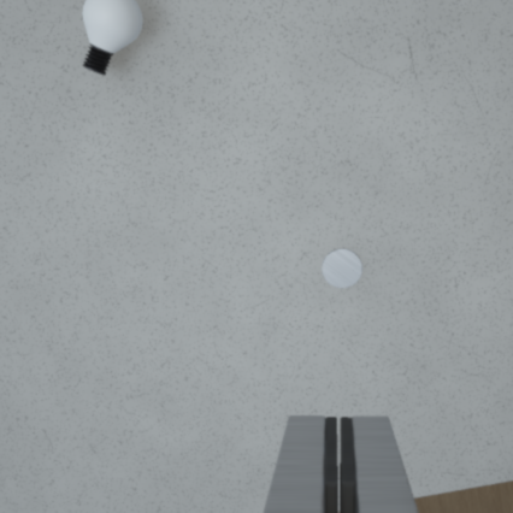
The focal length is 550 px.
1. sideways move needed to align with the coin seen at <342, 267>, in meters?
Around 0.005 metres to the right.
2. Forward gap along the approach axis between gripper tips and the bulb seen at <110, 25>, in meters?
0.167 metres.
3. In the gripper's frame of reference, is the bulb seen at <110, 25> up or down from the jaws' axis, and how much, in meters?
Nudge it 0.119 metres up.
